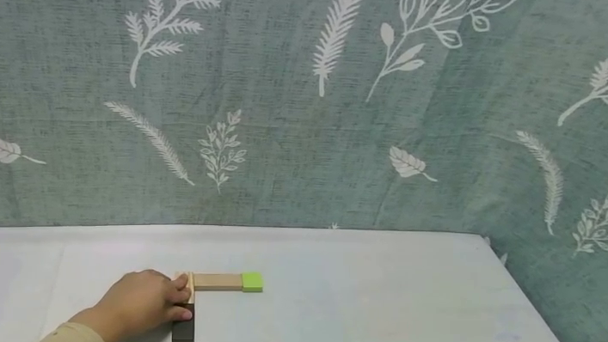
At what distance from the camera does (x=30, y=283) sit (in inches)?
21.63

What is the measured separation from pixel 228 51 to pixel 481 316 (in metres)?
0.571

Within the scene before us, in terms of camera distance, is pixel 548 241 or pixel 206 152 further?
pixel 548 241

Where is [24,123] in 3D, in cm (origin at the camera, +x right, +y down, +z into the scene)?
(-39.0, -7.5, 52.5)

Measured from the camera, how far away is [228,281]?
24.44 inches

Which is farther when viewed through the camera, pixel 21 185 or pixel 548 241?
pixel 548 241

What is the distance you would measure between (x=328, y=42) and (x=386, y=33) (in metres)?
0.075

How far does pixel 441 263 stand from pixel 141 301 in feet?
1.705

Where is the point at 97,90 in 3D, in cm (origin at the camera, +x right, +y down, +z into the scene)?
(-28.2, -12.4, 53.5)

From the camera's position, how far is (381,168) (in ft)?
2.359

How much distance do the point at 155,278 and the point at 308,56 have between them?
0.385 m

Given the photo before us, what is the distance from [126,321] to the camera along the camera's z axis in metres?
0.442

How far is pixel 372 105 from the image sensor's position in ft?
2.129

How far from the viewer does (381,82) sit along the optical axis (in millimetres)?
630

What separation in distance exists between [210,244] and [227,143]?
7.67 inches

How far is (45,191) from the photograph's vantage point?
1.933 feet

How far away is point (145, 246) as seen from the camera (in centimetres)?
63.9

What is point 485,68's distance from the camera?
663 mm

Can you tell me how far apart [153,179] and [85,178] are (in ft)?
0.346

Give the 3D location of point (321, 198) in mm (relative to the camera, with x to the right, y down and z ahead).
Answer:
(26, 53, 729)
